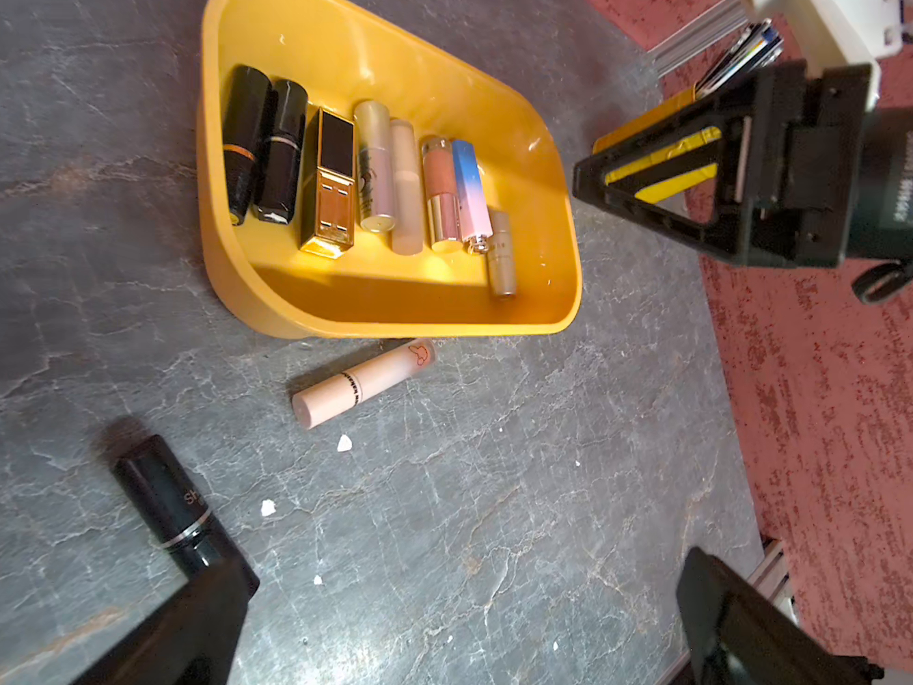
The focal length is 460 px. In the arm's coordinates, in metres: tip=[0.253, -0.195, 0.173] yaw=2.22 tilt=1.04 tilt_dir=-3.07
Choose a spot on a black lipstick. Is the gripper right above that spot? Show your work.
Black lipstick: at (169, 506)
Going straight down, the gripper lands at: (229, 536)
Error right in the image ≈ -0.026 m
Error up in the image ≈ 0.012 m
Image right, in the arm's axes = (cos(yaw), sin(yaw)) = (cos(2.22), sin(2.22)) = (-0.605, 0.797)
Image up, in the arm's axes = (-sin(yaw), cos(yaw)) = (-0.797, -0.605)
Move = error right × image right + error up × image up = -0.026 × (-0.605, 0.797) + 0.012 × (-0.797, -0.605) = (0.006, -0.028) m
Goal = tip + move = (0.253, -0.195) + (0.006, -0.028) = (0.259, -0.223) m
Length of the move = √(0.006² + (-0.028)²) = 0.029 m
Lined up (within 0.02 m)? 0.029 ≥ 0.02, so no
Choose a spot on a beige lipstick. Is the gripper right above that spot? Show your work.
Beige lipstick: at (364, 383)
Going straight down, the gripper lands at: (229, 536)
Error right in the image ≈ 0.057 m
Error up in the image ≈ 0.070 m
Image right, in the arm's axes = (cos(yaw), sin(yaw)) = (cos(2.22), sin(2.22)) = (-0.605, 0.797)
Image up, in the arm's axes = (-sin(yaw), cos(yaw)) = (-0.797, -0.605)
Move = error right × image right + error up × image up = 0.057 × (-0.605, 0.797) + 0.070 × (-0.797, -0.605) = (-0.090, 0.003) m
Goal = tip + move = (0.253, -0.195) + (-0.090, 0.003) = (0.163, -0.192) m
Length of the move = √((-0.090)² + 0.003²) = 0.090 m
Lined up (within 0.02 m)? 0.090 ≥ 0.02, so no
